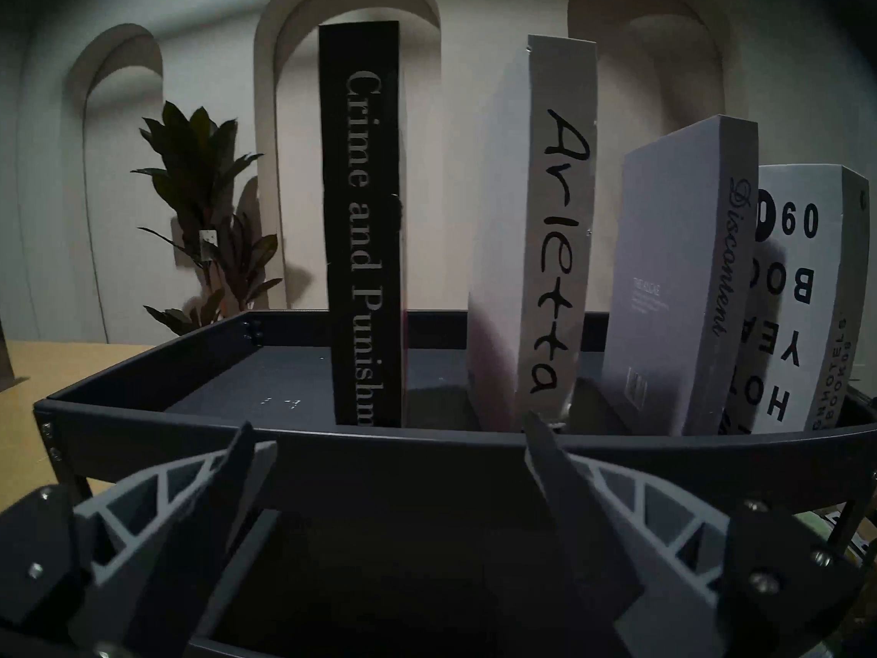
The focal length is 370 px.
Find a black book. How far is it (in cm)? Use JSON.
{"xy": [359, 53], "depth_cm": 16.4}
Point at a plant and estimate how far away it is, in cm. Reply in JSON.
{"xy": [195, 148], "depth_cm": 130.0}
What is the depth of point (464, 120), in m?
1.372
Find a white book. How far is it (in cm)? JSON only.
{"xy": [529, 272], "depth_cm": 20.6}
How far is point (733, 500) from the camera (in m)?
0.187
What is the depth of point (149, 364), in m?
0.359
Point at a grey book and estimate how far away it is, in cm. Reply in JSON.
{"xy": [682, 264], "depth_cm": 23.3}
